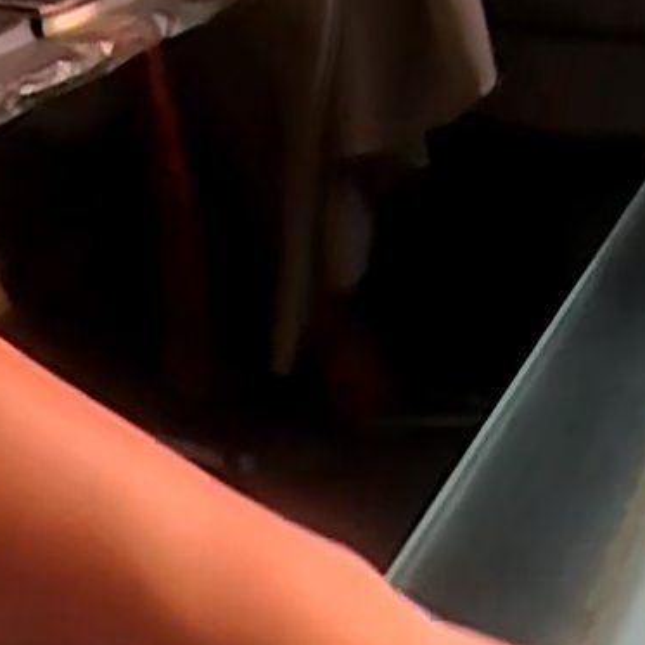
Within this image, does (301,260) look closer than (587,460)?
No

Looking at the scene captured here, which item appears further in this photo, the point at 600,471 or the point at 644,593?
the point at 600,471

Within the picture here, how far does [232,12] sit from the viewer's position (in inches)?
59.99

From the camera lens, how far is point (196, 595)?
0.28 meters

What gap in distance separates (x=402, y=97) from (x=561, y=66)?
223 mm

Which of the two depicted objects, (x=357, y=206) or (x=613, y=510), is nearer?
(x=613, y=510)

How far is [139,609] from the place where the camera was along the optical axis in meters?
0.27

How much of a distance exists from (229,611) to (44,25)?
1.11 metres

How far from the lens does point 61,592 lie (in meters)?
0.27

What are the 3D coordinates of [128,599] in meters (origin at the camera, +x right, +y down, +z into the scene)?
(-0.042, 0.059, 0.273)

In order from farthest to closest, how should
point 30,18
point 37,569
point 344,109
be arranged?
point 344,109
point 30,18
point 37,569

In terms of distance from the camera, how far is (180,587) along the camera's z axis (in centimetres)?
27.5

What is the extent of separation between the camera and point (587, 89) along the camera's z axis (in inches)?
65.20

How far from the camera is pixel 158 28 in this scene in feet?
4.43

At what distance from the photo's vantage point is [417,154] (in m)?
1.74

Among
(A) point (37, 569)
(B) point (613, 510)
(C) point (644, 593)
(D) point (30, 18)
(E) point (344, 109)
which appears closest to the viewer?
(A) point (37, 569)

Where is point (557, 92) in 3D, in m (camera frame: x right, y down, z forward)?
(0.325, -0.318, 1.666)

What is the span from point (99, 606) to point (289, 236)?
1.51m

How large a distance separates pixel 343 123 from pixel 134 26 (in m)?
0.39

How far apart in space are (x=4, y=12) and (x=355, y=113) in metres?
0.51

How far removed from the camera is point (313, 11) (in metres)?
1.51

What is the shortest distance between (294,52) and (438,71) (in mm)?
190

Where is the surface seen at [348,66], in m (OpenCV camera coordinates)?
(0.034, -0.337, 1.596)
